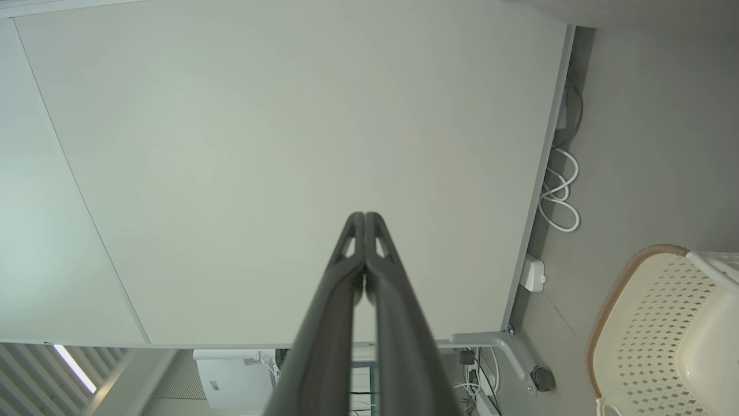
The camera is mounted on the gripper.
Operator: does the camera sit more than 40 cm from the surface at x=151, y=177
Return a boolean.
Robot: true
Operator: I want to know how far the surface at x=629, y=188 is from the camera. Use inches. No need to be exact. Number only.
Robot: 21
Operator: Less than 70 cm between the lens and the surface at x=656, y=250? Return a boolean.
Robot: true
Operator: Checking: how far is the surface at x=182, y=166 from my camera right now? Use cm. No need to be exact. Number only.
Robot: 66
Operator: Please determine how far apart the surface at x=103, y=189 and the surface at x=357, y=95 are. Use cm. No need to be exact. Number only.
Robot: 67
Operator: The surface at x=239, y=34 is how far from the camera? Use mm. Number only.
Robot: 549
